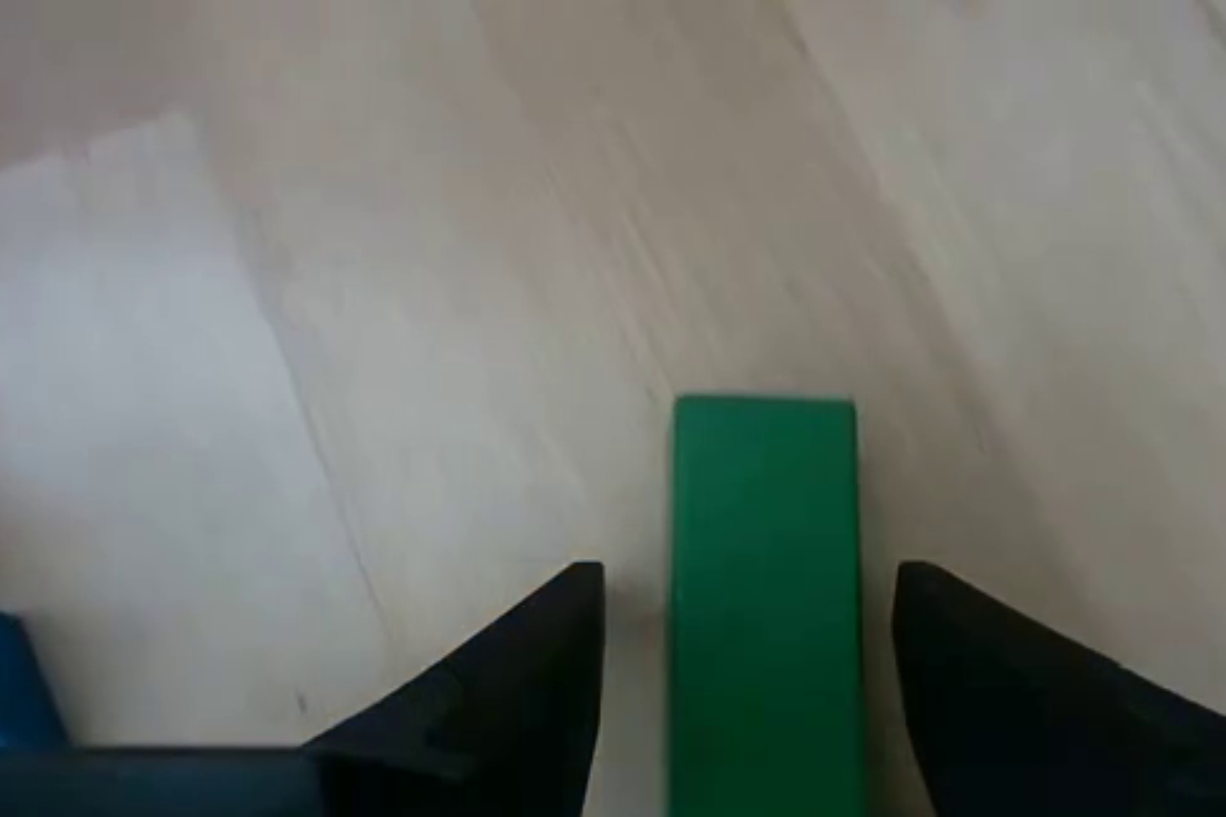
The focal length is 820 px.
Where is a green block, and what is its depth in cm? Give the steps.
Pixel: (770, 772)
Edge pixels: (669, 651), (858, 651)
Apparent size = 858 − 669 = 189 px
True size ≈ 2.3 cm
Distance from the camera = focal length × true size / apparent size = 820 × 2.3 / 189 = 10.0 cm
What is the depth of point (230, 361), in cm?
11.8
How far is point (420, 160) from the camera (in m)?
0.126
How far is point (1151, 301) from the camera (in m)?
0.127
